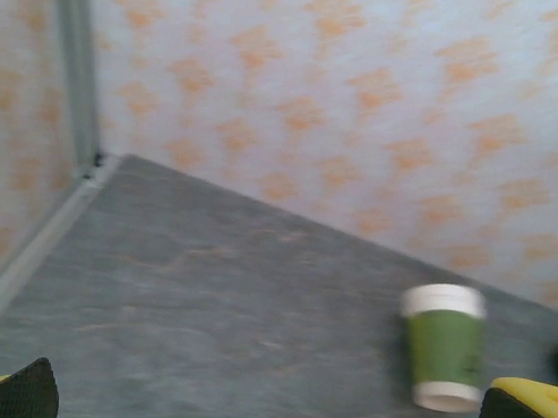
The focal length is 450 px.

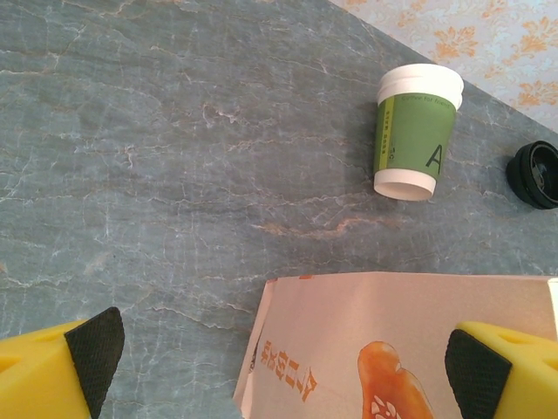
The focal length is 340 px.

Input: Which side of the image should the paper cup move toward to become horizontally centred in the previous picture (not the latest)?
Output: left
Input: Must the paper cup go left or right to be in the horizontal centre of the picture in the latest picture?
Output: left
